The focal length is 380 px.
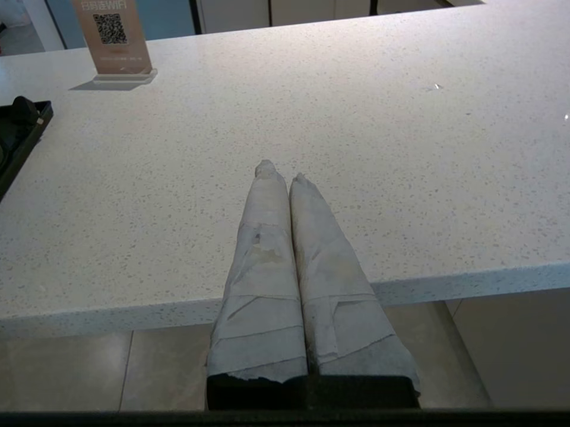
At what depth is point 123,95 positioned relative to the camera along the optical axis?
1.796 feet

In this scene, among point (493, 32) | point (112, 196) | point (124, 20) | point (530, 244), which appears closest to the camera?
point (530, 244)

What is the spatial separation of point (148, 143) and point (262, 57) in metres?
0.270

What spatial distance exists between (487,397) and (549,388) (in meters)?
0.292

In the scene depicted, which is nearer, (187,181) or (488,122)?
(187,181)

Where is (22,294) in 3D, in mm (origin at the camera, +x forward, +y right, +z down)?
(302, -220, 68)

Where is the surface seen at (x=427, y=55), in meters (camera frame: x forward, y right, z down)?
(0.592, 0.214, -0.239)

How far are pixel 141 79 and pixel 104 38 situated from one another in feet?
0.263

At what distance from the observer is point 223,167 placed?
41.4 cm

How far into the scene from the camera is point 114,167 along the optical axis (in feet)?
1.383

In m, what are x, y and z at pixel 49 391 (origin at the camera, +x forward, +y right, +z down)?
(1.140, -0.744, 0.563)

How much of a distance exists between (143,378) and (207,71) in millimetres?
1001

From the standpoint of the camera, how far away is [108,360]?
121.3 cm

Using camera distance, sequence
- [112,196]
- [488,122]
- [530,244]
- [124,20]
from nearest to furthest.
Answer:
[530,244] → [112,196] → [488,122] → [124,20]

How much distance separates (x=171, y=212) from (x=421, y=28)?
56.0cm

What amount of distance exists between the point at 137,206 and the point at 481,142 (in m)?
0.371

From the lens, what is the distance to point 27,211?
0.375 metres

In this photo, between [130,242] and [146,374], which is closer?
[130,242]

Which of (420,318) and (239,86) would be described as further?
(420,318)

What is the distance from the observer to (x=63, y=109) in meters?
0.527

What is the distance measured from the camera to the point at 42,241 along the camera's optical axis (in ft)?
1.128

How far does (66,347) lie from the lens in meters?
1.230

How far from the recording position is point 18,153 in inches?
16.79
